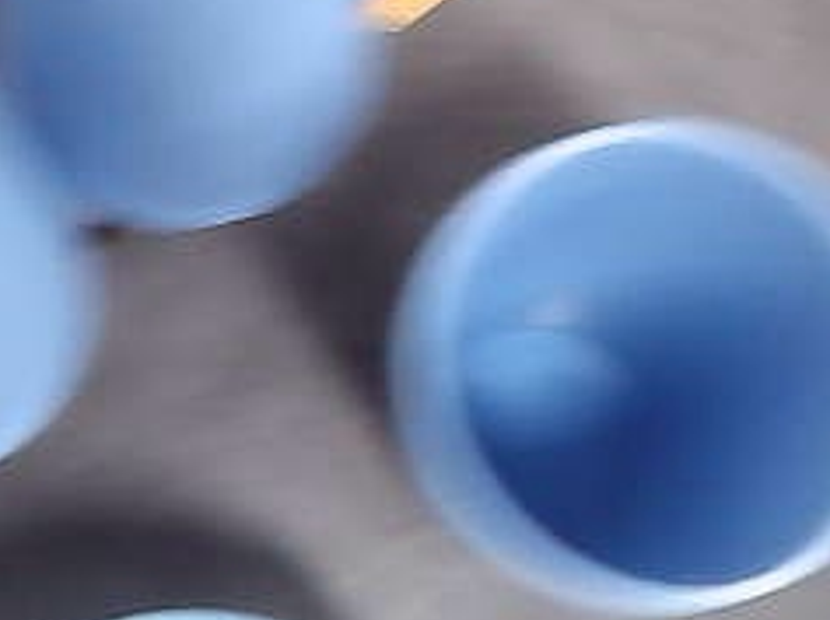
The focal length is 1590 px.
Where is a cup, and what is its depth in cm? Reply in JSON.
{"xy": [663, 341], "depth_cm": 34.1}
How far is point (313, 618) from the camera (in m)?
0.37
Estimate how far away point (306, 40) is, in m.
0.28
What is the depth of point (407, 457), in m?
0.37
